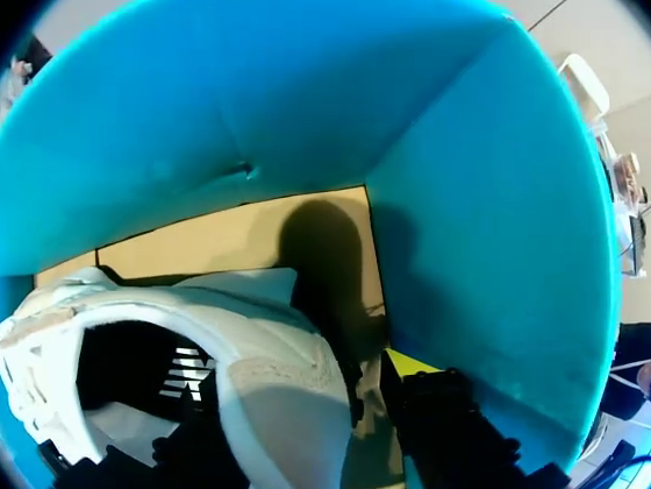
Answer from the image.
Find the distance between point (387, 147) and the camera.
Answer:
10.2 cm
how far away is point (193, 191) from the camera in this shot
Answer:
10.4 cm
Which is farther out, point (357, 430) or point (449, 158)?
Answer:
point (357, 430)
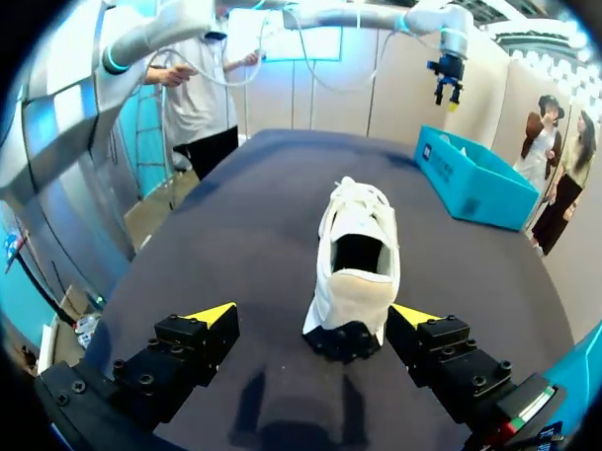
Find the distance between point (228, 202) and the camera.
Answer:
42.8 cm
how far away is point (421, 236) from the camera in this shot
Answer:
34.8 cm
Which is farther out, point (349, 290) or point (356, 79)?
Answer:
point (356, 79)
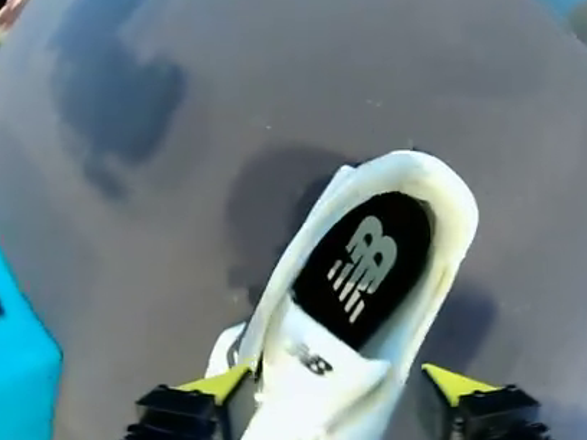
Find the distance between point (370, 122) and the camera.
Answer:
21.2 cm
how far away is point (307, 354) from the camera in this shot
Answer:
11.9 cm
